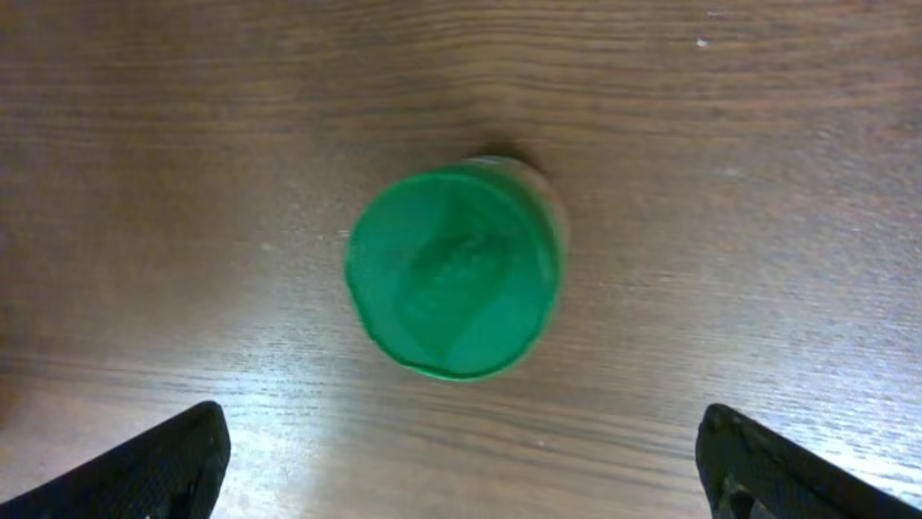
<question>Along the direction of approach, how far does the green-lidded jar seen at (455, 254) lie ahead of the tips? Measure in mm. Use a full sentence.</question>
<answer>In the gripper's forward direction, the gap from the tips to the green-lidded jar seen at (455, 254) measures 52 millimetres.</answer>
